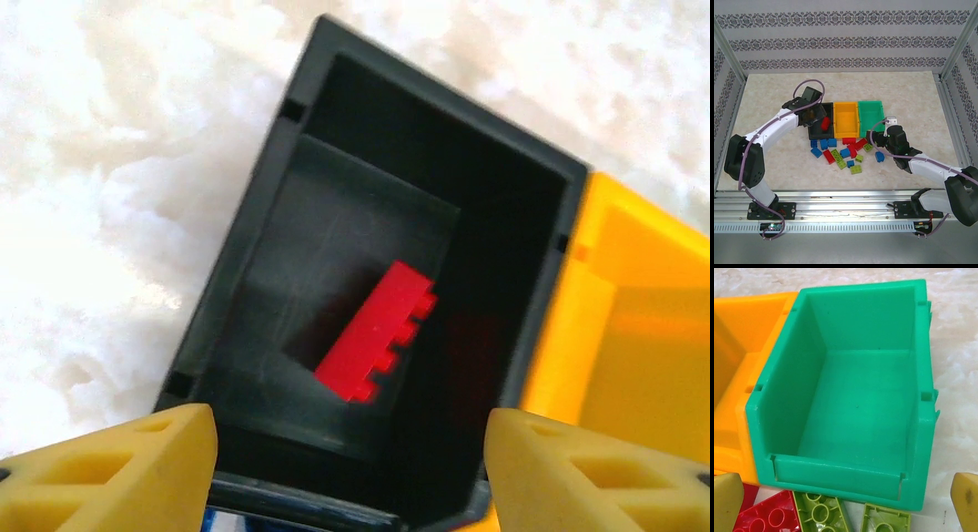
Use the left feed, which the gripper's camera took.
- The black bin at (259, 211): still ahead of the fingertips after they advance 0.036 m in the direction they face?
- yes
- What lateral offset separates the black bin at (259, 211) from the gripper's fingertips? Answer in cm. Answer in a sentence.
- To line the gripper up with the black bin at (259, 211), it needs to move 2.8 cm to the left.
